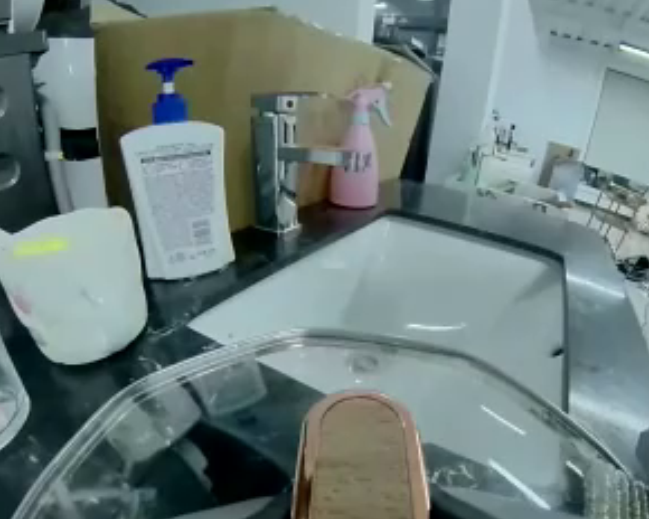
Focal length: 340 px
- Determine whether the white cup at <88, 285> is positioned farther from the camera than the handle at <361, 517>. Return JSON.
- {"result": true}
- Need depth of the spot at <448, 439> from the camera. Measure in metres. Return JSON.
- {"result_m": 0.163}
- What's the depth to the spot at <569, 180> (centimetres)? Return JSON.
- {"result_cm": 507.0}
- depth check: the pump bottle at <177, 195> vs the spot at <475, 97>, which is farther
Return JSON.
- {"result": "spot at <475, 97>"}
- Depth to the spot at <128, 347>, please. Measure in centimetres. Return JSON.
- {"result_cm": 23.4}
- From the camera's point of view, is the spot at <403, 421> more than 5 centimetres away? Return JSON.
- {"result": true}
